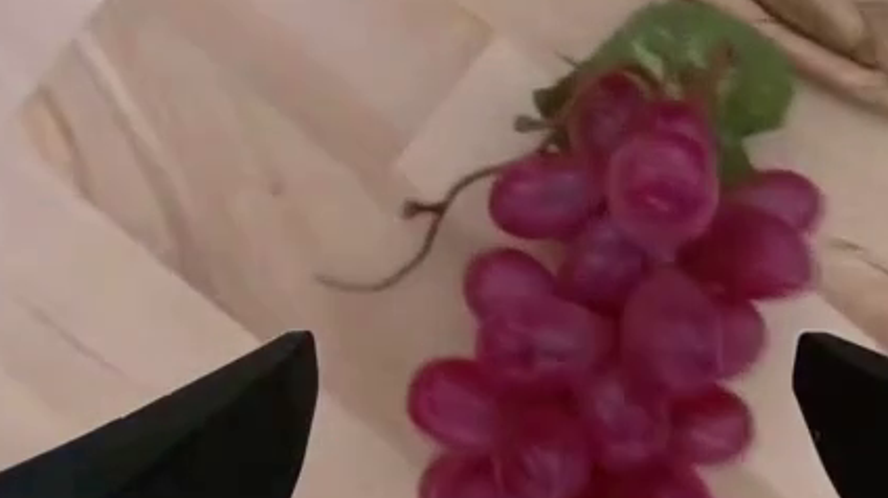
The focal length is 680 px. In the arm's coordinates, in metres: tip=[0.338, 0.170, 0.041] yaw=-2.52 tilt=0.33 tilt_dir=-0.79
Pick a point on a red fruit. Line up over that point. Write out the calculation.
Red fruit: pixel (453, 392)
Going straight down, the gripper lands at: (565, 348)
Offset right in the picture ≈ -0.020 m
Offset up in the picture ≈ -0.010 m
Picture right, in the arm's axes = (cos(yaw), sin(yaw)) = (cos(-2.52), sin(-2.52)) = (-0.813, -0.582)
Picture up, in the arm's axes = (-sin(yaw), cos(yaw)) = (0.582, -0.813)
Move = offset right * picture right + offset up * picture up = -0.020 * (-0.813, -0.582) + (-0.010) * (0.582, -0.813) = (0.010, 0.020) m
Target = tip + move = (0.338, 0.170) + (0.010, 0.020) = (0.348, 0.190) m
Length of the move = sqrt(0.010^2 + 0.020^2) = 0.022 m
Lined up before the move (within 0.02 m)? 0.022 >= 0.02, so no
